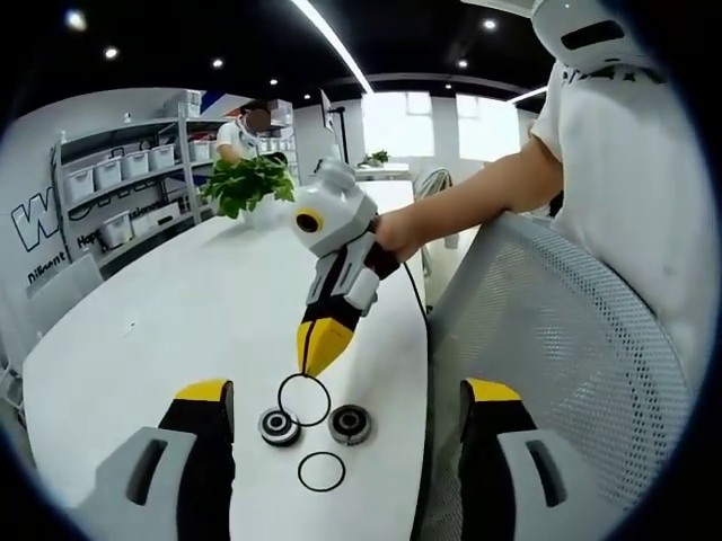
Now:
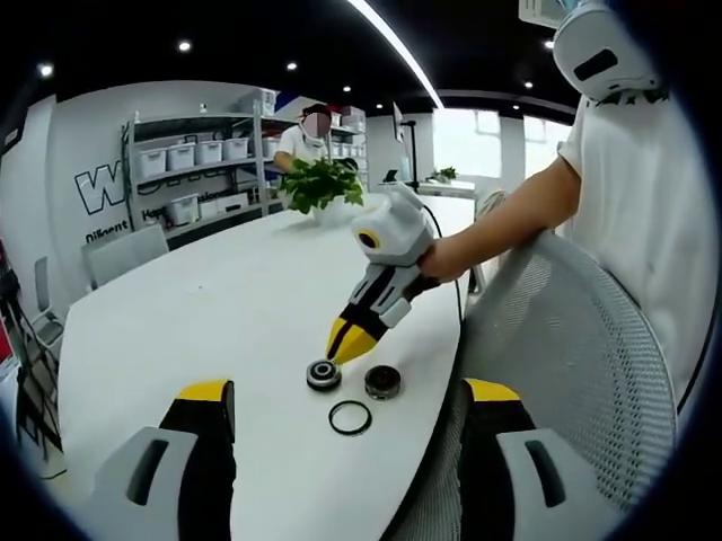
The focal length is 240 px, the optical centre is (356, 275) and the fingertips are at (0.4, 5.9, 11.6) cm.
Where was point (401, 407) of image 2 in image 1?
[378, 449]
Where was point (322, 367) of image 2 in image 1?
[275, 420]
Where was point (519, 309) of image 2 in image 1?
[495, 307]
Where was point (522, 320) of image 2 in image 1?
[501, 319]
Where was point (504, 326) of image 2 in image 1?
[482, 330]
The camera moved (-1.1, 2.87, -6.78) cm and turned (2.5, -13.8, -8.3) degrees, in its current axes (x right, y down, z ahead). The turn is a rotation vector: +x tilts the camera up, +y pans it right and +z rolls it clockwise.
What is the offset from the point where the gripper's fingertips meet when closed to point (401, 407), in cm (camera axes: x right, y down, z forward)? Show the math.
Match in image 1: (378, 449)
Lens distortion: too large to triangulate
Depth by eye ≈ 23.6 cm
Right of the camera ≈ 5.0 cm
Down from the camera ≈ 14.9 cm
Offset = (right, down, depth) − fingertips = (5.0, 14.9, 23.6) − (0.4, 5.9, 11.6) = (4.6, 9.0, 12.0) cm
Between the fingers? no
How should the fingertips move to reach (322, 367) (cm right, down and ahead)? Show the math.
Match in image 1: (275, 420)
Lens distortion: too large to triangulate
Depth by eye ≈ 27.4 cm
Right of the camera ≈ -4.2 cm
Down from the camera ≈ 11.3 cm
Offset = (right, down, depth) − fingertips = (-4.2, 11.3, 27.4) − (0.4, 5.9, 11.6) = (-4.6, 5.4, 15.8) cm
Between the fingers? no
